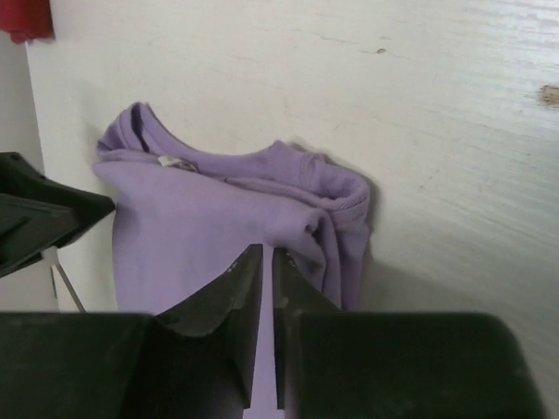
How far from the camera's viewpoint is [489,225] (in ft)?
0.368

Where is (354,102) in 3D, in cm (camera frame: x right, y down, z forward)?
(2.9, -4.1, 14.1)

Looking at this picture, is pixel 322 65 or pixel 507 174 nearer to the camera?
pixel 507 174

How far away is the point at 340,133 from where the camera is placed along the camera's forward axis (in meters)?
0.149

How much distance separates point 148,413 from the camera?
39 mm

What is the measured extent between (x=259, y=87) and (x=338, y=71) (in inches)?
1.98

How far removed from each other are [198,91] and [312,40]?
9.7cm

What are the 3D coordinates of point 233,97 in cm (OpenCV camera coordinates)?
(-2.5, -6.1, 19.7)

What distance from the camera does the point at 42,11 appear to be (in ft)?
1.360

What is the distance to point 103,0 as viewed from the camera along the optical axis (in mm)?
303

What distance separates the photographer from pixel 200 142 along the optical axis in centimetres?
23.3

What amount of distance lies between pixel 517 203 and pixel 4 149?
755mm

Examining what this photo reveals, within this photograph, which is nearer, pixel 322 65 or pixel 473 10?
pixel 473 10

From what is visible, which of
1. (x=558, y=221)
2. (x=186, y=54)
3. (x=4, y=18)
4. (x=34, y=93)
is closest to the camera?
(x=558, y=221)

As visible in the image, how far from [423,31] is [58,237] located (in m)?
0.300

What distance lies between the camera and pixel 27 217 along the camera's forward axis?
0.290 metres

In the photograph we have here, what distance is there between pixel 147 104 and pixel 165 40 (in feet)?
0.189

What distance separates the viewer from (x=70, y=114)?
450 mm

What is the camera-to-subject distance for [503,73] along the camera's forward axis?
101 millimetres

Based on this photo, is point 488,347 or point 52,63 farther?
point 52,63

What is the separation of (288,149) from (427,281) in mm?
80

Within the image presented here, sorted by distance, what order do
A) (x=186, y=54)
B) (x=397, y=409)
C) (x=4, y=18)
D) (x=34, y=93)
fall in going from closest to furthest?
(x=397, y=409), (x=186, y=54), (x=4, y=18), (x=34, y=93)

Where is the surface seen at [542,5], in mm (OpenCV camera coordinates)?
(68, -52, 92)
